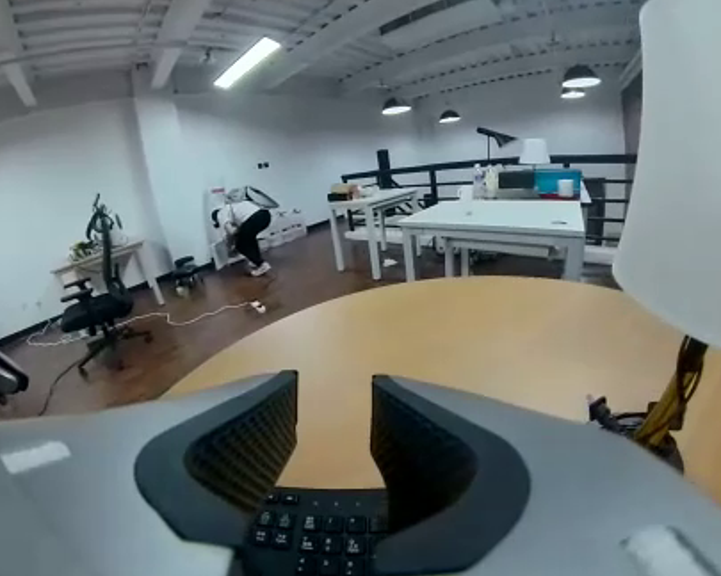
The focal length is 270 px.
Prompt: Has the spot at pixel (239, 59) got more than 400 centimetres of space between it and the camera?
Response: No

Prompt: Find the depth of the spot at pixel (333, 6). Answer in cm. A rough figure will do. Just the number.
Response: 206

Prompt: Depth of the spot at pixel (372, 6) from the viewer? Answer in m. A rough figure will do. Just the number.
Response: 1.99

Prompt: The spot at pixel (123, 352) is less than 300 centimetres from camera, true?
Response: Yes

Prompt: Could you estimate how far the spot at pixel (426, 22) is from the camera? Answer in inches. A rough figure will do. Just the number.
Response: 84

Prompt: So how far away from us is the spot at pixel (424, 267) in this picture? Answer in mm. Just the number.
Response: 2711

